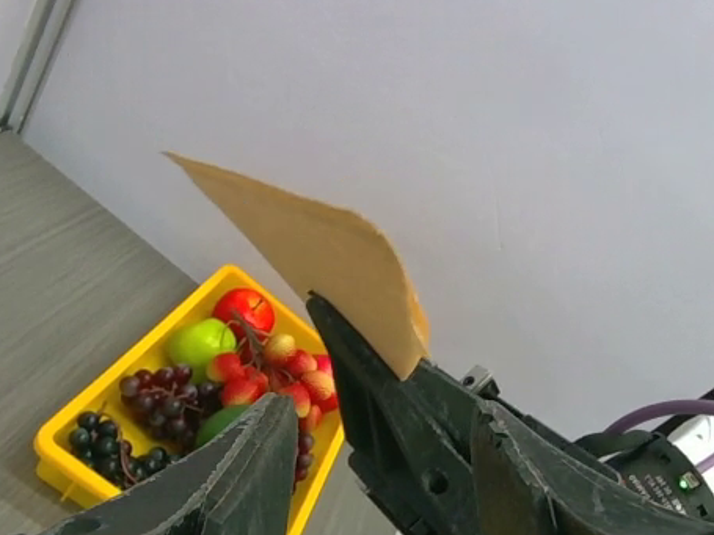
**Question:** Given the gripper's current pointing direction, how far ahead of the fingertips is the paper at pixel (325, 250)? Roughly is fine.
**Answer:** About 0.06 meters along the axis.

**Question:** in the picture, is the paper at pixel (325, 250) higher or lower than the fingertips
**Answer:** The paper at pixel (325, 250) is higher in the picture.

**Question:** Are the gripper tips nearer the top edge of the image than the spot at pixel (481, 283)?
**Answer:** No.

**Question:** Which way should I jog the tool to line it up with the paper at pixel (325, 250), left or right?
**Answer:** Left, that's it.

